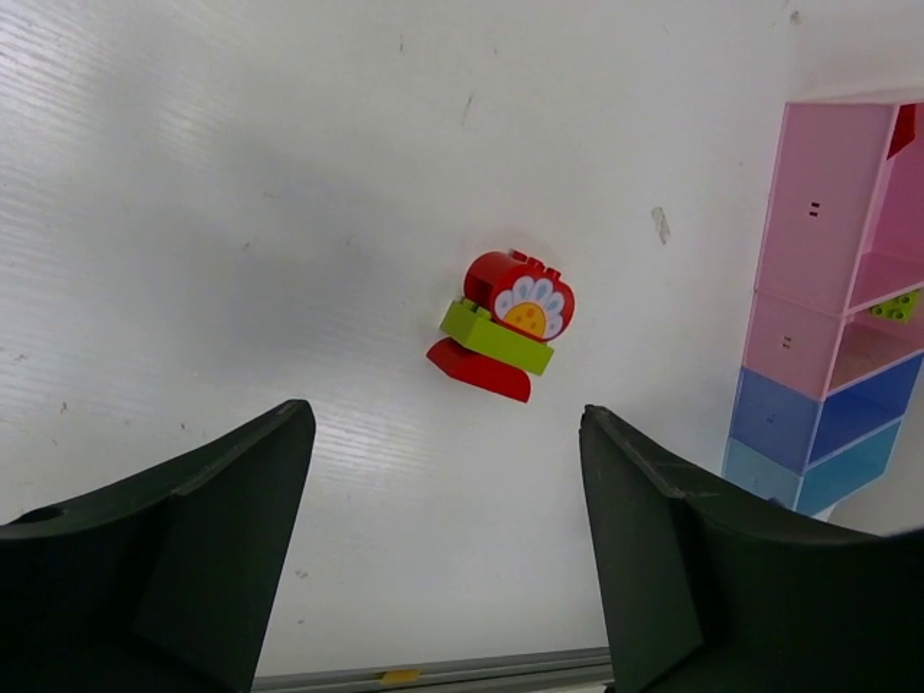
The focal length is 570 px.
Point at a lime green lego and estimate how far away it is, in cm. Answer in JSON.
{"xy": [467, 324], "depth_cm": 32.1}
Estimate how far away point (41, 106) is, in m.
0.21
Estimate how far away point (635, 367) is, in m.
0.44
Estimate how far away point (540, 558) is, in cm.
47.5
